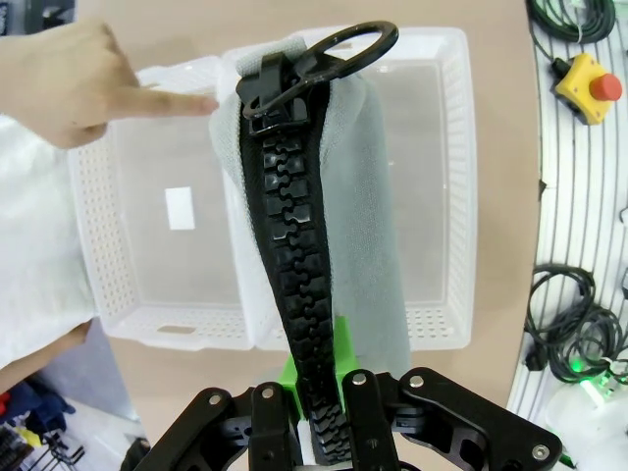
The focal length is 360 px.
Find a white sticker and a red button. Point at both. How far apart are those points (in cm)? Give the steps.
White sticker: pixel (180, 206), depth ≈ 40.6 cm
Red button: pixel (604, 88), depth ≈ 31.0 cm
Offset across the image ≈ 54.8 cm
Depth offset = 40.6 - 31.0 = 9.6 cm
Distance = √(offset across the image² + depth offset²) = √(54.8² + 9.6²) = 55.6 cm
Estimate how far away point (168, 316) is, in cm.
42.0
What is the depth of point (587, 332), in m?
0.449
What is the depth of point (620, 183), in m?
0.409
